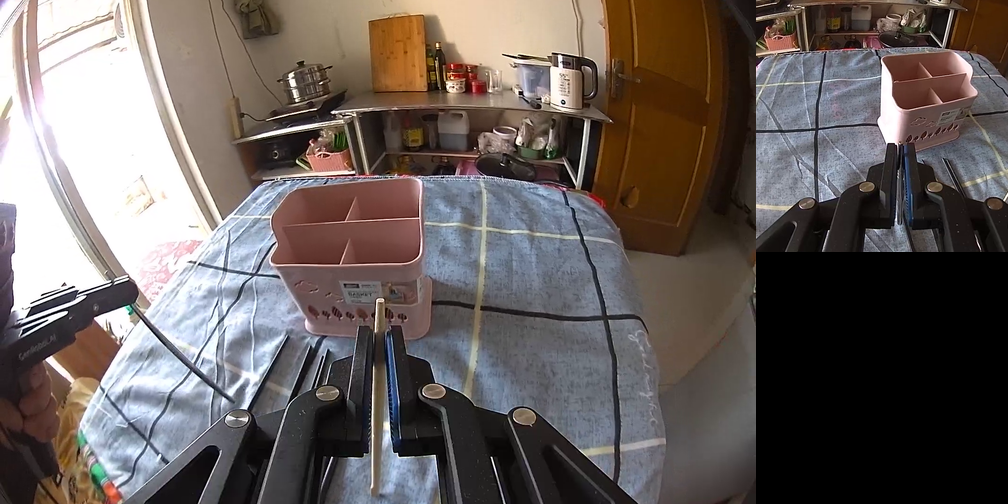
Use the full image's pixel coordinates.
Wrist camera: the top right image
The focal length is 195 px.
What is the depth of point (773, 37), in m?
1.025
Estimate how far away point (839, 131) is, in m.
0.347
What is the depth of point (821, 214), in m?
0.064
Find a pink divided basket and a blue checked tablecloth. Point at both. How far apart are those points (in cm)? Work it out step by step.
Pink divided basket: at (926, 98), depth: about 32.5 cm
Blue checked tablecloth: at (794, 146), depth: about 30.4 cm
Gap across the image: about 25.0 cm
Depth gap = 32.5 - 30.4 = 2.1 cm
Distance = sqrt(gap across the image^2 + depth gap^2) = sqrt(25.0^2 + 2.1^2) = 25.1 cm
